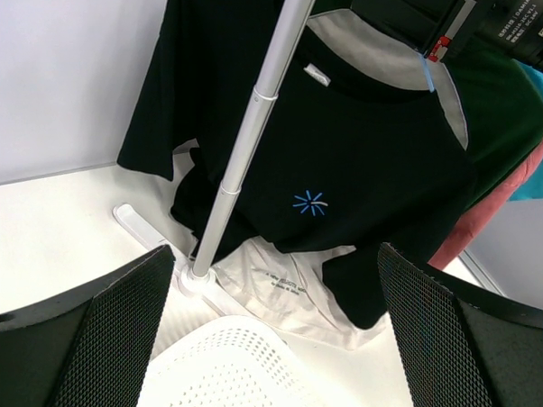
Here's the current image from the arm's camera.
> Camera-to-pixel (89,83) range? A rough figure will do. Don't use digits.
fifty-four centimetres
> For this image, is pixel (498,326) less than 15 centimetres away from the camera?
yes
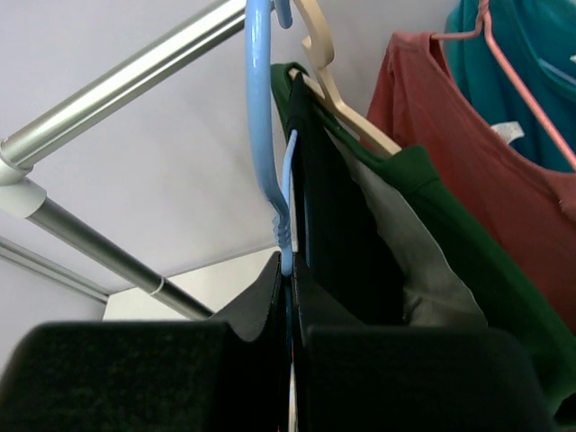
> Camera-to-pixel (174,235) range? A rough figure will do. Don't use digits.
seventy-seven centimetres
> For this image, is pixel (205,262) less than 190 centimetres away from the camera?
yes
